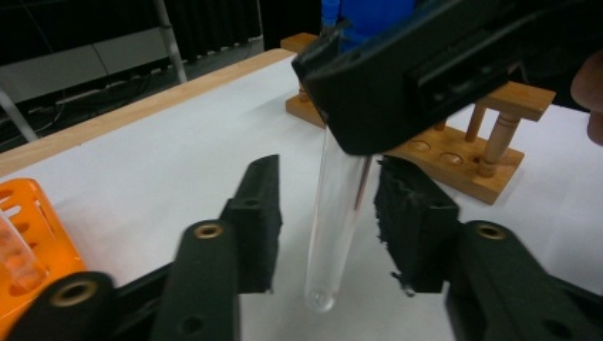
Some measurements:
(1) Could you check which is nearer to the camera, the spot at [252, 23] or the blue-capped test tube near [333, 213]?
Solution: Closer: the blue-capped test tube near [333, 213]
(2) From the camera, how far is the spot at [437, 74]? Give it in cm.
Solution: It's 6.3 cm away.
(3) does the spot at [222, 260] exceed 3 cm in distance from the camera
Solution: Yes
(4) Is it the spot at [522, 193] or the spot at [105, 269] that's farther from the camera?
Solution: Farther: the spot at [522, 193]
